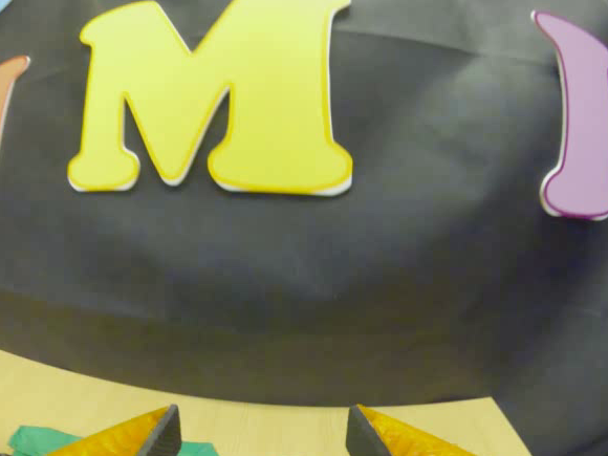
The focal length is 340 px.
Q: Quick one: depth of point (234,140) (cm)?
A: 32.6cm
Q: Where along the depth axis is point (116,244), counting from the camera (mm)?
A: 346mm
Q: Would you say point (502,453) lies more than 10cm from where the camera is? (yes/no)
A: yes
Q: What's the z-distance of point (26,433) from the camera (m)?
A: 0.237m
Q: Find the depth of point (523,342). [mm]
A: 368mm
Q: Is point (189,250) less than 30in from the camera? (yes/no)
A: yes
